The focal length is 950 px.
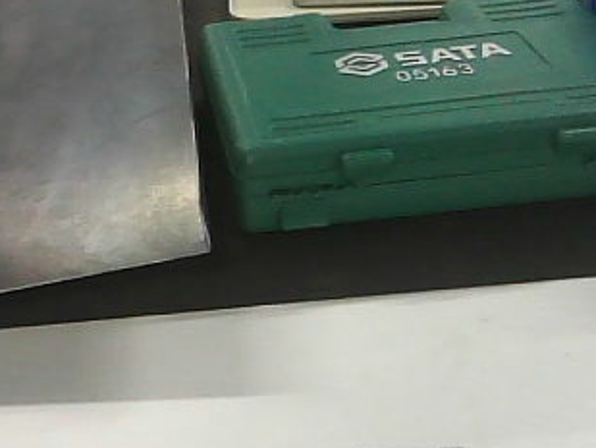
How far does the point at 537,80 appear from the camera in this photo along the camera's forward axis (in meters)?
0.759

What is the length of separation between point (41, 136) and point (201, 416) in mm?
319

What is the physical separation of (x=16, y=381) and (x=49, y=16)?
0.549 m

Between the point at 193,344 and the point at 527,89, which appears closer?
the point at 193,344

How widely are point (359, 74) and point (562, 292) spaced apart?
0.743 feet

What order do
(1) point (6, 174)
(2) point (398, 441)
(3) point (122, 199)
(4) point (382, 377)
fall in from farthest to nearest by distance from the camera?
(1) point (6, 174), (3) point (122, 199), (4) point (382, 377), (2) point (398, 441)

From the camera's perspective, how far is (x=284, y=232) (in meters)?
0.727

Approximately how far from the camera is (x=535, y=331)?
26.82 inches

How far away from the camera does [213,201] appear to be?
75.3cm

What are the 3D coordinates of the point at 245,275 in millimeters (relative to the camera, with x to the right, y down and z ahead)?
(-38, 38, 710)

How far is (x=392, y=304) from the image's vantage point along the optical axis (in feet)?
2.323

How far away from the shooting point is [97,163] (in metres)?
0.745

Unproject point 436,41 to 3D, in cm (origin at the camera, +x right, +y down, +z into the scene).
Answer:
(11.3, -15.1, 82.6)

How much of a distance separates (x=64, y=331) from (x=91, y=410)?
0.091 m

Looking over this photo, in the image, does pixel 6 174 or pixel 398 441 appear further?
pixel 6 174

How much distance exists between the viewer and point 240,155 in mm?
687

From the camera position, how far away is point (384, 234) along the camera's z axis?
73.2 cm

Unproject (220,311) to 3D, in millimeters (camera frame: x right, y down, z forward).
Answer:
(-56, 65, 699)

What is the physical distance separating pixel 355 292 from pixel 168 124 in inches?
8.39

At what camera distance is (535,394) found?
0.626 m

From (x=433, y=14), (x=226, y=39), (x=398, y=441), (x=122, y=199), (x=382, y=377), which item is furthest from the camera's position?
(x=433, y=14)

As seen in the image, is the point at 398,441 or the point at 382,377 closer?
the point at 398,441
